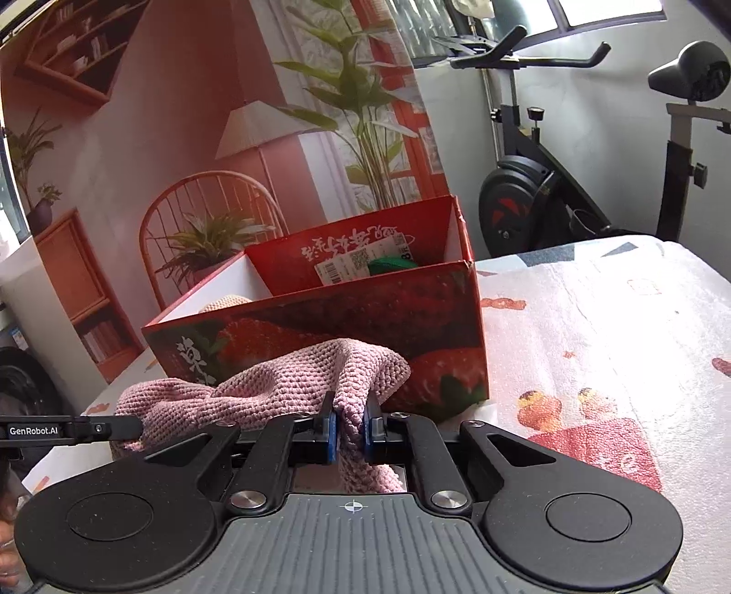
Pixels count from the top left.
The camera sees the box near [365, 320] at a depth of 223mm.
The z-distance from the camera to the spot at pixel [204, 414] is 181mm.
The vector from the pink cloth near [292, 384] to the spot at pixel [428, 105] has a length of 1364mm.
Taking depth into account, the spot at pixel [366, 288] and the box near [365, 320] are 23mm apart.
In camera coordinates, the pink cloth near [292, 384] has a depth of 159mm.
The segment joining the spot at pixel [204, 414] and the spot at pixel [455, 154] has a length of 1383mm.
